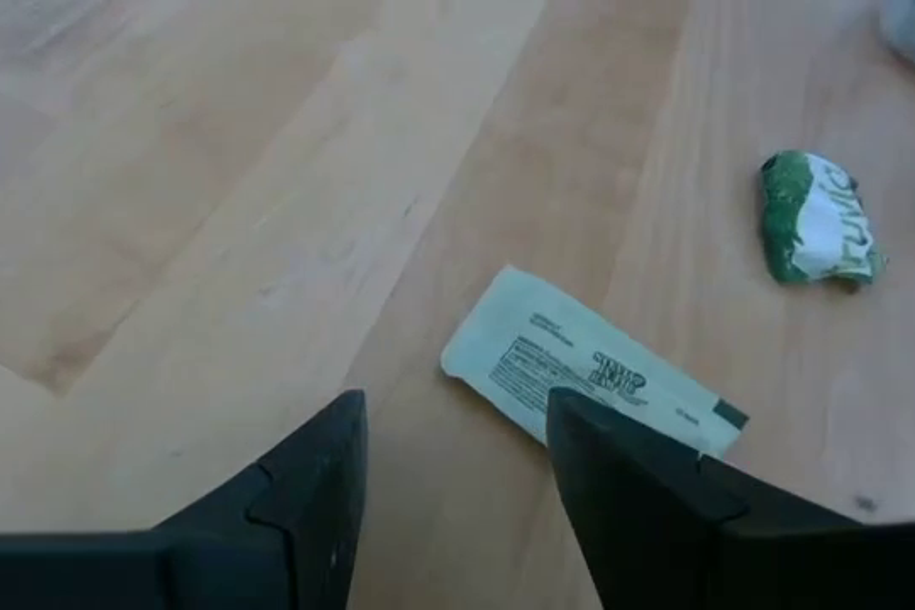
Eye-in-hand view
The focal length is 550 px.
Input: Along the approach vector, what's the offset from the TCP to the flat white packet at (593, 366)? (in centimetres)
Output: about 1.2 cm
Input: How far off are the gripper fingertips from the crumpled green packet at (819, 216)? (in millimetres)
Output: about 119 mm
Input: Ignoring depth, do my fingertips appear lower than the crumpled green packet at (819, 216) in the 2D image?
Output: yes
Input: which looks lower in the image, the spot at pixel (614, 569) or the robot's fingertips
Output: the spot at pixel (614, 569)
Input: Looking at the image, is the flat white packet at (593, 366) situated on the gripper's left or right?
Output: right
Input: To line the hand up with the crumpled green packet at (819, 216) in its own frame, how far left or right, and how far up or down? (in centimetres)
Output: 10.3 cm right and 2.9 cm up
